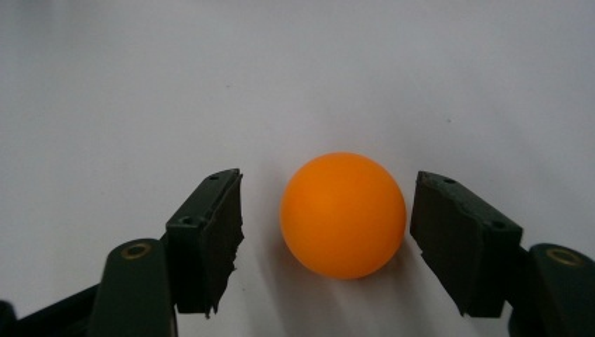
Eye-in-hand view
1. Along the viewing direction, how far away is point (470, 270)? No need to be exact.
About 7 cm.
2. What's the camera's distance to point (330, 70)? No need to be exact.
Approximately 15 cm.
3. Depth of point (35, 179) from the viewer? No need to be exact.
Roughly 14 cm.
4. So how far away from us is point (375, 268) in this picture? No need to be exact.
Roughly 9 cm from the viewpoint.
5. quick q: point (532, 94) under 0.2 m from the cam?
yes
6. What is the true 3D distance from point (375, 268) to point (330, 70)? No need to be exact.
Close to 10 cm.
